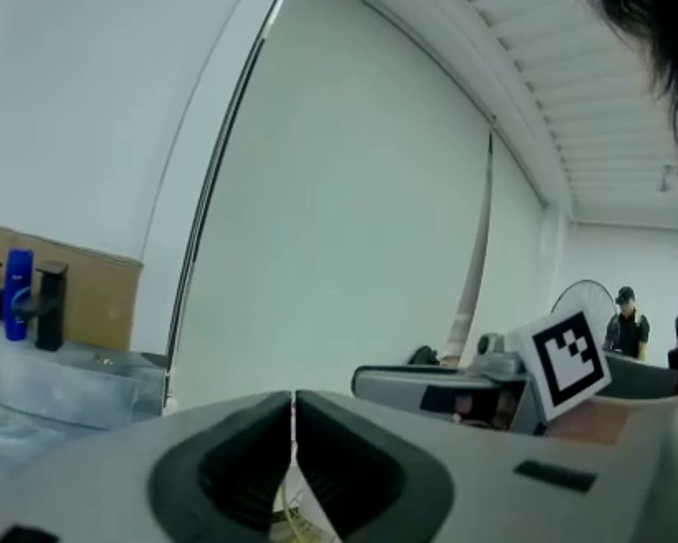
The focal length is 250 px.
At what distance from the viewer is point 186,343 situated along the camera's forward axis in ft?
2.138

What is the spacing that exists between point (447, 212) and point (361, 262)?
0.718 metres

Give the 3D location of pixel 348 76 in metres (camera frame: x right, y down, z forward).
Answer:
(0.069, -0.831, 0.922)

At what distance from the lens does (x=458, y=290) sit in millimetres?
1613

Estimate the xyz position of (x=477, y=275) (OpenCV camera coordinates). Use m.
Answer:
(1.003, 0.030, 1.753)

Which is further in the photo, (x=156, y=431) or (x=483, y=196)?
(x=483, y=196)

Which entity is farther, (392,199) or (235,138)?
(392,199)

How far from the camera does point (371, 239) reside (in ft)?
3.539

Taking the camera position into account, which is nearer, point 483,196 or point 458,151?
point 458,151

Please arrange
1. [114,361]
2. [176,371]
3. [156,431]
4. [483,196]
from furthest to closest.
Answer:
1. [483,196]
2. [176,371]
3. [114,361]
4. [156,431]

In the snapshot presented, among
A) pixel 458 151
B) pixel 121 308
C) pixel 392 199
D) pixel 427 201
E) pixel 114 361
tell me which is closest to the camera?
pixel 114 361

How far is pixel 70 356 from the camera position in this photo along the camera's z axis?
0.286 m

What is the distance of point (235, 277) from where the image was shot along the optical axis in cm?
73.4

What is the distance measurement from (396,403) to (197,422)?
146 mm

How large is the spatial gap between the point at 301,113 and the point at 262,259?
0.554 metres

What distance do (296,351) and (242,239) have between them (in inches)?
18.57

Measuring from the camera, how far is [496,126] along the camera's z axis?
5.709 ft

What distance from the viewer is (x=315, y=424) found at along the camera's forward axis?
0.294 feet

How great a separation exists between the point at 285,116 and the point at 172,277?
2.169 ft

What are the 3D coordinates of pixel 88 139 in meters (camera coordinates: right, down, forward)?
(-0.542, -0.303, 0.344)

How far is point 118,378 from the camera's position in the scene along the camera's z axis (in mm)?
311

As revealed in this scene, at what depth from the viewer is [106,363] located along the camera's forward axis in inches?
13.03

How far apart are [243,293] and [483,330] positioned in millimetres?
1935
